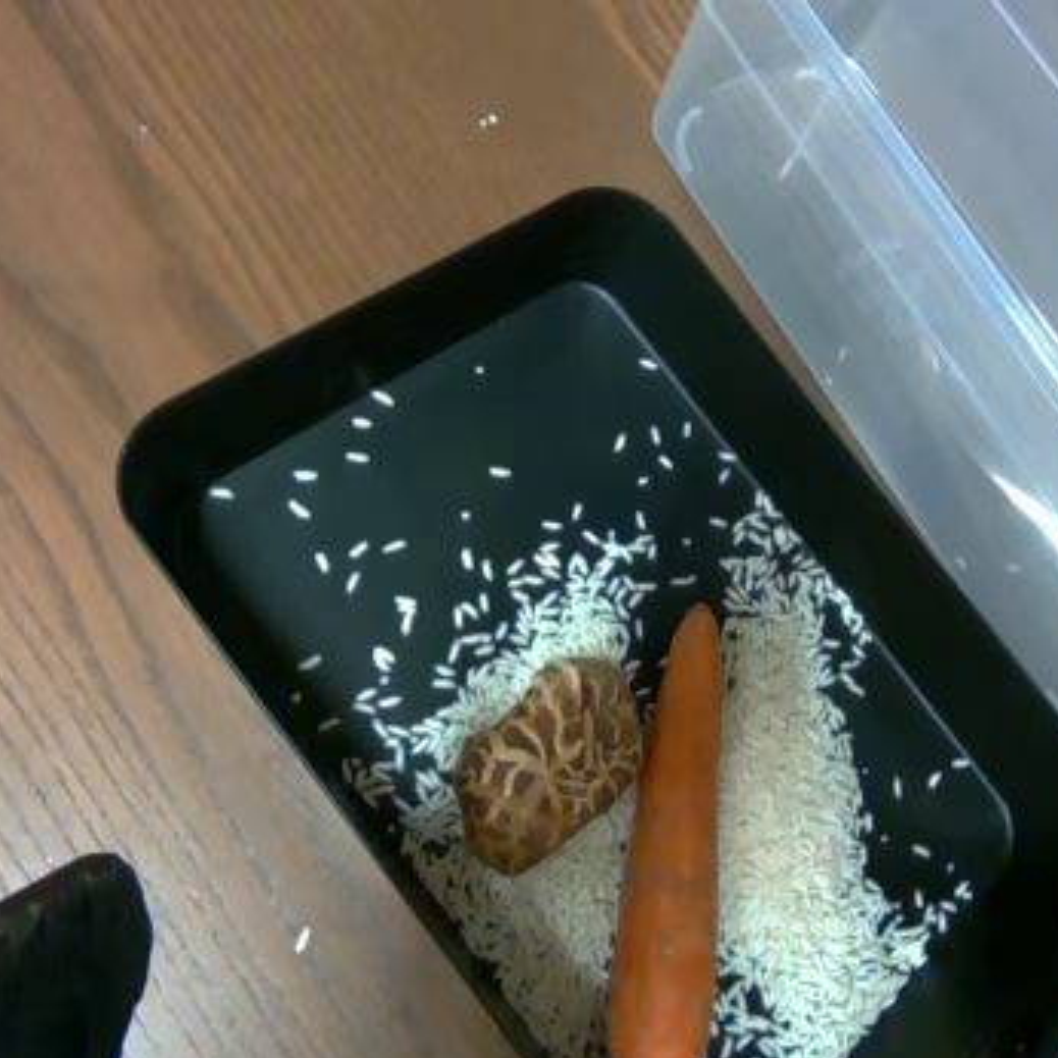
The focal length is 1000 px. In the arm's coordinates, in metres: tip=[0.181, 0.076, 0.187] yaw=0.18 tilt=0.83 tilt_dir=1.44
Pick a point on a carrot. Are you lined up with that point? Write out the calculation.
Carrot: at (668, 903)
Spot straight below the gripper: (383, 887)
Offset right in the image ≈ 0.073 m
Offset up in the image ≈ -0.003 m
Image right, in the arm's axes = (cos(yaw), sin(yaw)) = (cos(0.18), sin(0.18)) = (0.984, 0.179)
Image up, in the arm's axes = (-sin(yaw), cos(yaw)) = (-0.179, 0.984)
Move = offset right × image right + offset up × image up = 0.073 × (0.984, 0.179) + (-0.003) × (-0.179, 0.984) = (0.072, 0.010) m
New position = tip + move = (0.181, 0.076) + (0.072, 0.010) = (0.253, 0.086) m
Distance to move = √(0.072² + 0.010²) = 0.073 m
Lined up (within 0.02 m)? 0.073 ≥ 0.02, so no
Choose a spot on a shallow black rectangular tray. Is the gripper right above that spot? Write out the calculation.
Shallow black rectangular tray: at (573, 295)
Spot straight below the gripper: (383, 887)
Offset right in the image ≈ 0.048 m
Offset up in the image ≈ 0.196 m
Image right, in the arm's axes = (cos(yaw), sin(yaw)) = (cos(0.18), sin(0.18)) = (0.984, 0.179)
Image up, in the arm's axes = (-sin(yaw), cos(yaw)) = (-0.179, 0.984)
Move = offset right × image right + offset up × image up = 0.048 × (0.984, 0.179) + 0.196 × (-0.179, 0.984) = (0.012, 0.201) m
New position = tip + move = (0.181, 0.076) + (0.012, 0.201) = (0.193, 0.277) m
Distance to move = √(0.012² + 0.201²) = 0.201 m
Lined up (within 0.02 m)? 0.201 ≥ 0.02, so no
